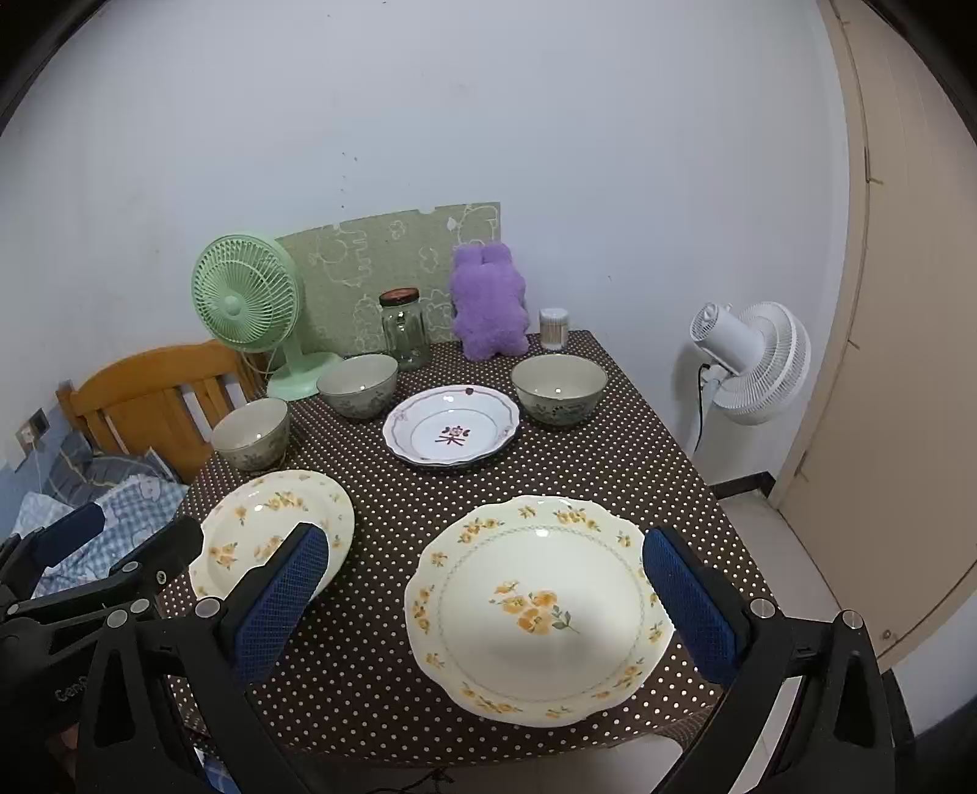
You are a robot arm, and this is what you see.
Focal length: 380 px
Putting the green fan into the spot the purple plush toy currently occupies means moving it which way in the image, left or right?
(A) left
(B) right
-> (B)
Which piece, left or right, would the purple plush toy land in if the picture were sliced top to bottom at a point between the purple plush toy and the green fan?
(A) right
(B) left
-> (A)
